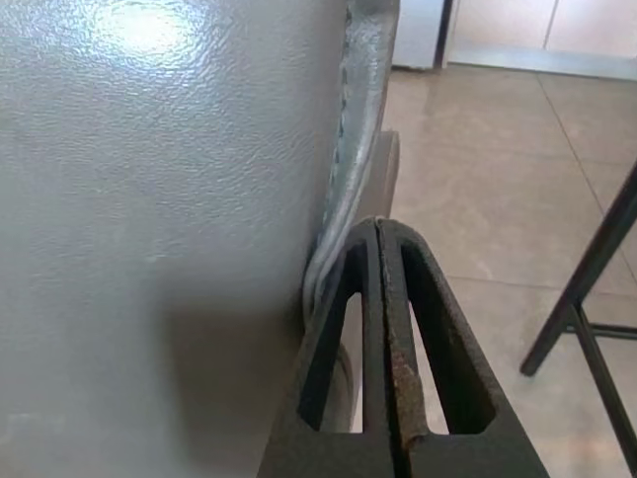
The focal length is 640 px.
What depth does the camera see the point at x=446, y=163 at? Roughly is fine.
about 166 cm
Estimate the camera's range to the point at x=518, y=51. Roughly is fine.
about 225 cm
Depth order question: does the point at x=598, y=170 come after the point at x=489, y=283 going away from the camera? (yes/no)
yes
